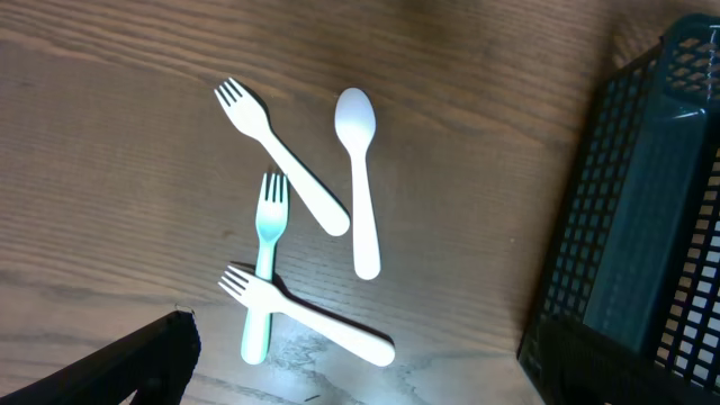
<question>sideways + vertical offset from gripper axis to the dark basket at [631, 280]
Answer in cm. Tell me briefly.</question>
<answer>You'd move 23.5 cm to the right and 12.8 cm down.</answer>
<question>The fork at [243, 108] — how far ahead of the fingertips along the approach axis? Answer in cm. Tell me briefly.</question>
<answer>The fork at [243, 108] is 23.2 cm ahead.</answer>
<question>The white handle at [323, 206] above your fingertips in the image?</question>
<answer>Yes.</answer>
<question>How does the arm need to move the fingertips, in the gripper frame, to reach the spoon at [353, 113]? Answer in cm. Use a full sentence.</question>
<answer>The spoon is 0.7 cm to the left, 0.6 cm up and 23.5 cm forward.</answer>
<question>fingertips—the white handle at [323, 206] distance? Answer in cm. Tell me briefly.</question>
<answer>About 21.6 cm straight-line.</answer>
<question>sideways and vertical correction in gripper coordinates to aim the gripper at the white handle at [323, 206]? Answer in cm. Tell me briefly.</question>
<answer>You'd move 3.3 cm to the left and 6.5 cm down.</answer>
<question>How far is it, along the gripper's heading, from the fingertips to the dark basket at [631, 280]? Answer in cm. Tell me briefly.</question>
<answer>Looks like 18.4 cm.</answer>
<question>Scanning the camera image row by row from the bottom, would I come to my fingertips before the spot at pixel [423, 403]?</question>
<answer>No.</answer>
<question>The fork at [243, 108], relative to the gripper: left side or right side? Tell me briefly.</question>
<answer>It's left for the fork at [243, 108].</answer>
